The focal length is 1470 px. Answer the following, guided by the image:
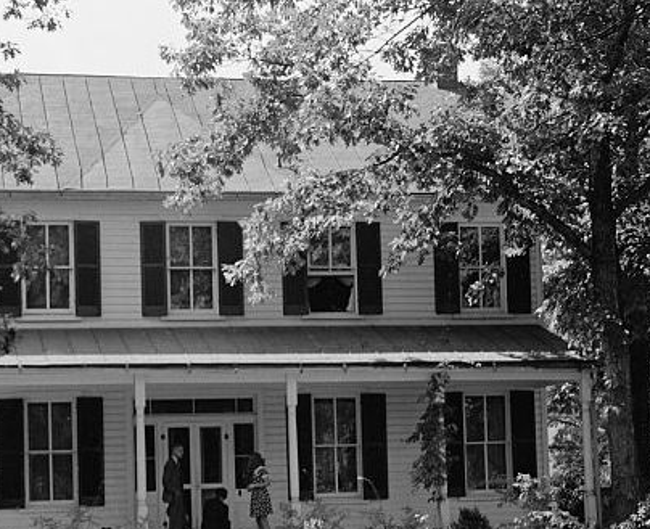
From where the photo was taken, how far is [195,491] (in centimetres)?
2279

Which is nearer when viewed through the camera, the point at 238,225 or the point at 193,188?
the point at 193,188

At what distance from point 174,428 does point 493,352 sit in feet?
16.8

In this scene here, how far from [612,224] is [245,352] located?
567cm

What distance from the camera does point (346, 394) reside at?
23.4m

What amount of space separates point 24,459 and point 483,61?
29.8 feet

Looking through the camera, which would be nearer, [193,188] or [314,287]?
[193,188]

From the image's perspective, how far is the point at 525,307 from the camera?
24885mm

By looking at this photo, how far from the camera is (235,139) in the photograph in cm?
1958

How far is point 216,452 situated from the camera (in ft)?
76.0

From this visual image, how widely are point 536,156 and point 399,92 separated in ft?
7.05

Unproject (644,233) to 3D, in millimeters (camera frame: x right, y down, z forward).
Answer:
(4630, -431, 21528)

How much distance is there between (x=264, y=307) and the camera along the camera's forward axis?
2358 centimetres

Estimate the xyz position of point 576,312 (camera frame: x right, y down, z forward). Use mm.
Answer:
(3683, 716, 21606)

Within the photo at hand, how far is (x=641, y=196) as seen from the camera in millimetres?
20344

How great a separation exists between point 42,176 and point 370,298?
5.62m

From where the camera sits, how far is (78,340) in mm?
22048

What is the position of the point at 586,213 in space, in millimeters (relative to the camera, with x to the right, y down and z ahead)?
(3862, -749, 21931)

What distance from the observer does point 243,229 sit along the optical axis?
21.9 meters

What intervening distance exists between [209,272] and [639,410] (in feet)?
27.1
